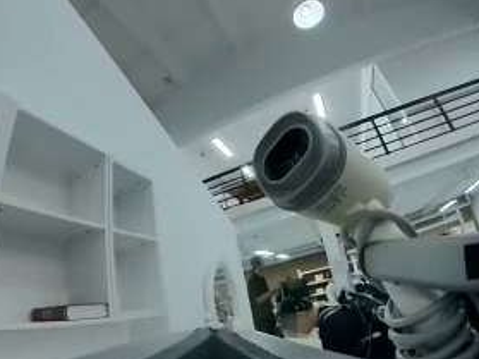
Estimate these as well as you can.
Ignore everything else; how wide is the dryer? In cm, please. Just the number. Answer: 9.0
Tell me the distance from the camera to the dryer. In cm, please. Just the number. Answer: 16.0
